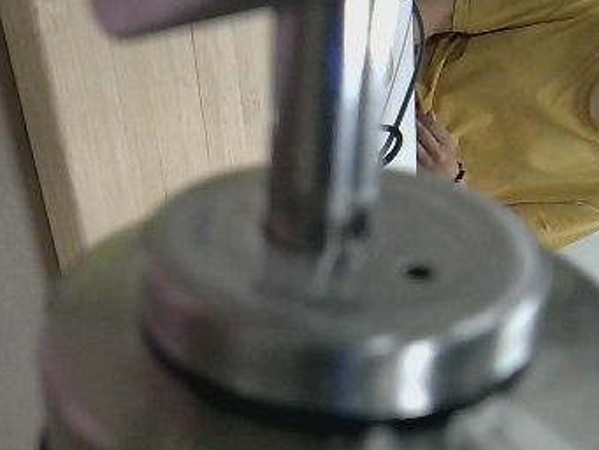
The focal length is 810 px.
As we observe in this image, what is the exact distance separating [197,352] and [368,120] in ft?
0.153

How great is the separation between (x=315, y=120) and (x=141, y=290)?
4.5 centimetres

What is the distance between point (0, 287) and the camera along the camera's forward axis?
0.291 metres

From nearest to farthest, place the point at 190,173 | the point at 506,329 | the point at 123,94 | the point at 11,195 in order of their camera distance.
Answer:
1. the point at 506,329
2. the point at 11,195
3. the point at 123,94
4. the point at 190,173

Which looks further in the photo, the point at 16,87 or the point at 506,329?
the point at 16,87

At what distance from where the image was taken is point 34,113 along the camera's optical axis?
295mm

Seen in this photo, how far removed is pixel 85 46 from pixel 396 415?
0.222 m

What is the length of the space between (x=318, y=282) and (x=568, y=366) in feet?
0.167

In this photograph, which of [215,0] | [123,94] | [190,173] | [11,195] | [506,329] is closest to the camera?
[215,0]

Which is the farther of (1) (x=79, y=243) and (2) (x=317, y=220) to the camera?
(1) (x=79, y=243)

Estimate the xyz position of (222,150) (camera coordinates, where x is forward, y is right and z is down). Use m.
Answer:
(0.416, -0.040, -0.038)

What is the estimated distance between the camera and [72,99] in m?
0.300

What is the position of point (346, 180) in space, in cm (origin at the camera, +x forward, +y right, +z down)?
(13.6, 0.8, -0.7)

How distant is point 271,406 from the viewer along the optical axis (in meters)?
0.131

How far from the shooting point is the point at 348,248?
0.146 m

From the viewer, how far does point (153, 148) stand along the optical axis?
35.5cm

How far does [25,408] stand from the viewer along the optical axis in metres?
0.306

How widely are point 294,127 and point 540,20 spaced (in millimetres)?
1532

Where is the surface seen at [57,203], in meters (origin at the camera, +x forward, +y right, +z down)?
(0.309, -0.094, -0.009)

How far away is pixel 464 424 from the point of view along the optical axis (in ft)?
0.444

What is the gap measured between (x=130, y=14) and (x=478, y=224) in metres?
0.080

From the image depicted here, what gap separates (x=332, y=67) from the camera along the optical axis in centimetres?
12.5

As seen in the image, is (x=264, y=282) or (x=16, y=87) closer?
(x=264, y=282)
